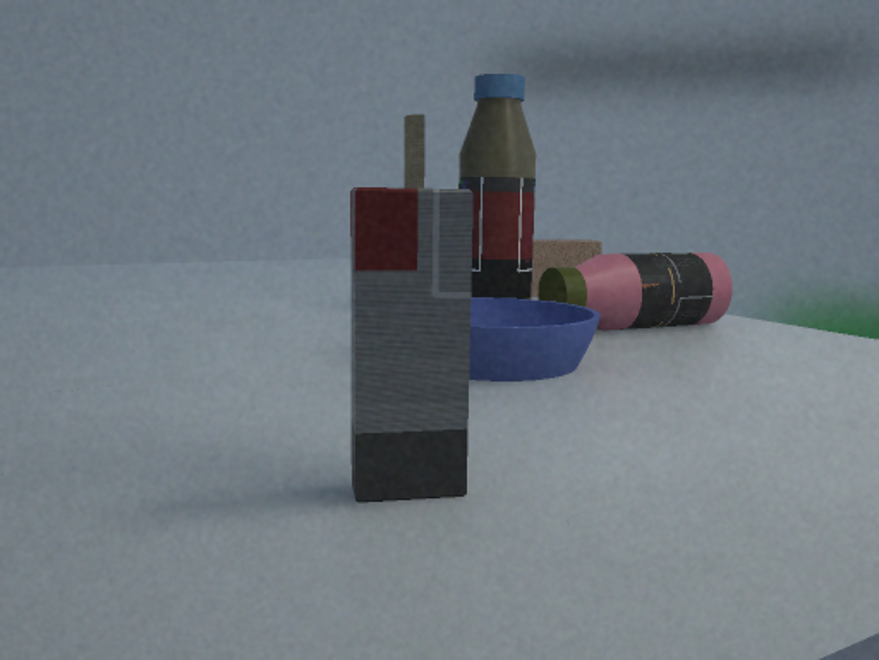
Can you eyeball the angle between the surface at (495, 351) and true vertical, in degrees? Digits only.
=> 21
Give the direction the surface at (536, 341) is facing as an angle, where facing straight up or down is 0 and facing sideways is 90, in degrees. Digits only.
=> 73
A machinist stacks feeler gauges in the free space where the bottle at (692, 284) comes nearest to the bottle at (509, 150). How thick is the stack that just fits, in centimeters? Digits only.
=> 2
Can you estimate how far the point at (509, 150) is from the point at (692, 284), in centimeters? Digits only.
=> 13
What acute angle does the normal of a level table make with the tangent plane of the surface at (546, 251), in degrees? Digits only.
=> 1
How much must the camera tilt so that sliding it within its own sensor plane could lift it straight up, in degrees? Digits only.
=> 10
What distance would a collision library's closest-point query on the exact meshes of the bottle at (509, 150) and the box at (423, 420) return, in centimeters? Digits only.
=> 26
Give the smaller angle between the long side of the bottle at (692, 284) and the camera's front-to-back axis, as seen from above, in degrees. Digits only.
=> 66
